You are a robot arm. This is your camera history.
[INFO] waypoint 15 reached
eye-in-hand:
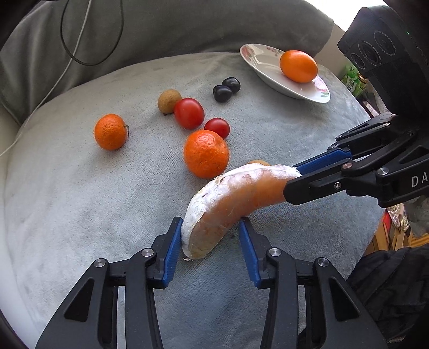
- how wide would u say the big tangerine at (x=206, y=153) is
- 38 mm.
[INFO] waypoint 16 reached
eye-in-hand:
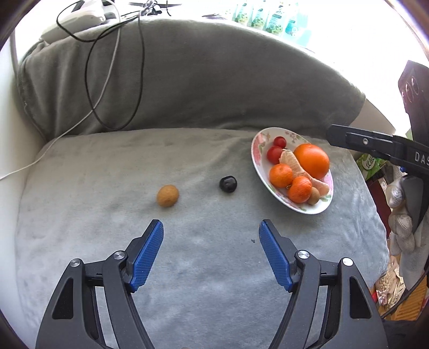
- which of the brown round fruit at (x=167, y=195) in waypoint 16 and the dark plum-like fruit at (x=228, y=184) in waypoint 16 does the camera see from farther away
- The dark plum-like fruit.
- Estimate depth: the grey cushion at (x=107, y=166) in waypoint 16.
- 221 mm.
